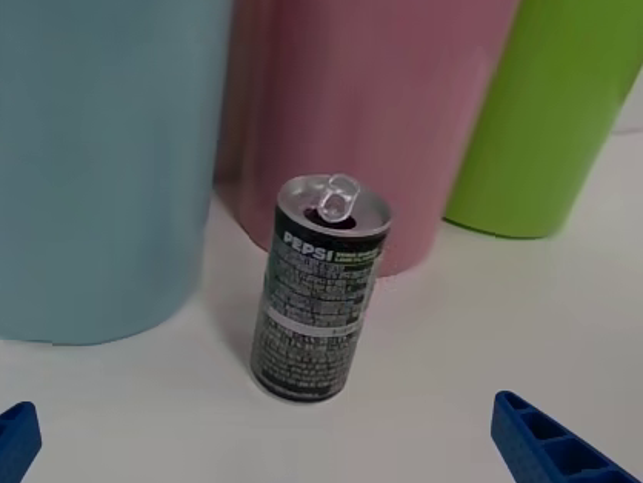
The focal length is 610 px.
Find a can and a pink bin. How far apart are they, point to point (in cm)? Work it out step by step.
Can: at (326, 249), depth ≈ 25.5 cm
Pink bin: at (385, 42), depth ≈ 31.9 cm
Offset across the image ≈ 11.5 cm
Depth offset = 31.9 − 25.5 = 6.4 cm
Straight-line distance = √(offset across the image² + depth offset²) = √(11.5² + 6.4²) = 13.2 cm
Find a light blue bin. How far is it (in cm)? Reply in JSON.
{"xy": [66, 51], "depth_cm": 23.0}
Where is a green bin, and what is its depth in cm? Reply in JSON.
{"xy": [574, 45], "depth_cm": 39.2}
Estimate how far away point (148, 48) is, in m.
0.24
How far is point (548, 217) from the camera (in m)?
0.47
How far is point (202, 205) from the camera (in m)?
0.33
